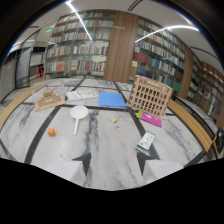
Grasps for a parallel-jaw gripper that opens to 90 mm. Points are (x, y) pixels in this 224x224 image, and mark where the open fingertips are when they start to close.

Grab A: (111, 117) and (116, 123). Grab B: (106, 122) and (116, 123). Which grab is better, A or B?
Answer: A

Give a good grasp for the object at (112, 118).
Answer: [[108, 120], [118, 121]]

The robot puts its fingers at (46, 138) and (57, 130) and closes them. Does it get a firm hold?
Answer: Yes

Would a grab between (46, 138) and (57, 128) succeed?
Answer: Yes

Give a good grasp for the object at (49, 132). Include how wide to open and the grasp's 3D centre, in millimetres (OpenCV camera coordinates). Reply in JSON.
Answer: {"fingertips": [[47, 133], [56, 133]], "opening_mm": 57, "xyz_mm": [-299, 105, 350]}

